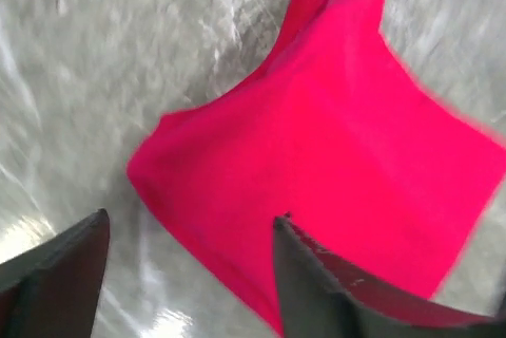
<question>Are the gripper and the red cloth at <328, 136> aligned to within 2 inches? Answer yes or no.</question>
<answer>No.</answer>
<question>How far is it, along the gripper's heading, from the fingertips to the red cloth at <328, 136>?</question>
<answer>0.105 metres along the approach axis.</answer>
